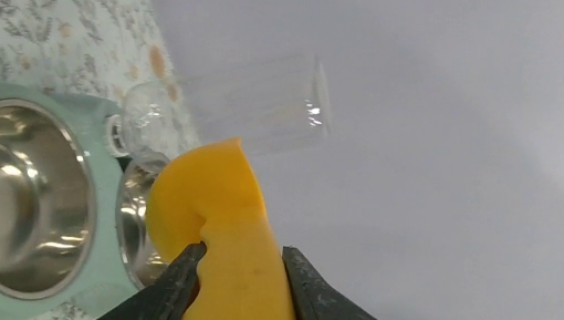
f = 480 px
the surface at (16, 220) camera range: 29 cm
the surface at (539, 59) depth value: 59 cm
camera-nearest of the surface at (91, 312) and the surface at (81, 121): the surface at (81, 121)
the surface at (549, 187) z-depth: 69 cm
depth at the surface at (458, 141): 66 cm
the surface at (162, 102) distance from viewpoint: 37 cm
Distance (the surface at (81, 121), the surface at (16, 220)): 8 cm
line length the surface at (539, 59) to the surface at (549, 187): 20 cm
